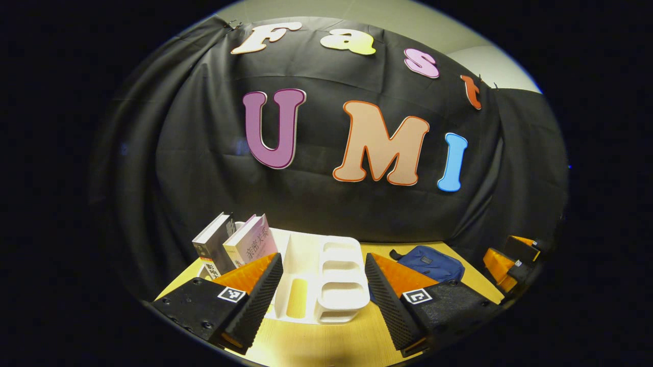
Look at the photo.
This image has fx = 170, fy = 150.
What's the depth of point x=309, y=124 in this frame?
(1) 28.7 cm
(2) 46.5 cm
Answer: (2) 46.5 cm
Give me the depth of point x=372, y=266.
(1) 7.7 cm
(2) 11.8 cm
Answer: (2) 11.8 cm
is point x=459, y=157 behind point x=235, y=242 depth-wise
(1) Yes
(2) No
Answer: (1) Yes
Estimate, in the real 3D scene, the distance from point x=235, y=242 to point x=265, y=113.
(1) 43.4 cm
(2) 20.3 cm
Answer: (1) 43.4 cm
